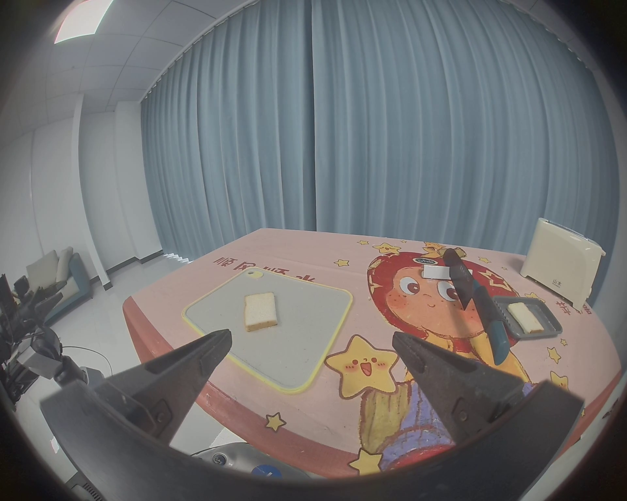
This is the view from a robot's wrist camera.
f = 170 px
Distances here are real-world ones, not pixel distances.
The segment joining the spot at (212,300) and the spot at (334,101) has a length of 119.8 centimetres.
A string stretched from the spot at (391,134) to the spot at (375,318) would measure 99.8 centimetres.
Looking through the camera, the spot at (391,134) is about 79.0 centimetres away.
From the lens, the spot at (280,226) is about 130.3 centimetres away.
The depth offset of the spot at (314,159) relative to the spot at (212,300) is 73.2 centimetres.
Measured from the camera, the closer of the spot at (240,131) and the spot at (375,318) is the spot at (375,318).
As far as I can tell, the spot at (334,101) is 83.3 centimetres from the camera.
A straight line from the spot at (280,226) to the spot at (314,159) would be 55.9 centimetres long.
